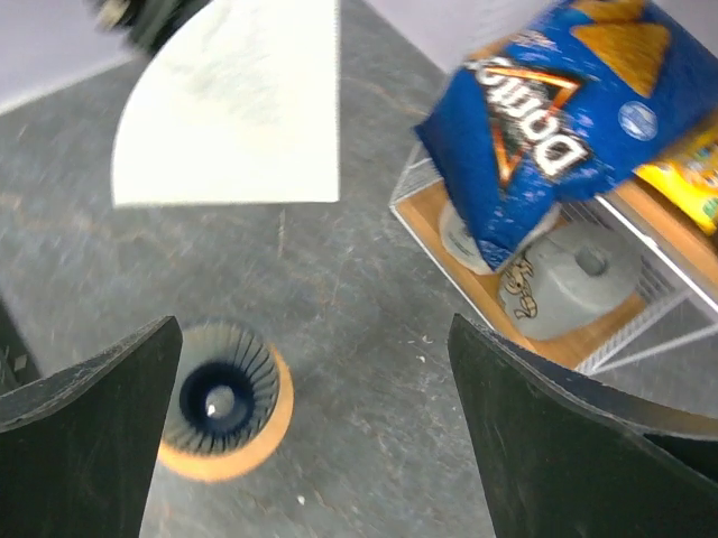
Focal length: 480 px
### Is point (496, 314) nearer to the camera than point (541, 163), or the other way round?
point (541, 163)

### the depth at point (235, 249)? Use inches. Roughly is fine.
23 inches

### Between point (303, 211) and point (509, 506), which is at greater depth?
point (303, 211)

### Guess how far point (221, 414) is from the lens. Use inches. Roughly is fine.
15 inches

### Distance from point (235, 249) to point (496, 314)? Use inches. Roughly is fine.
13 inches

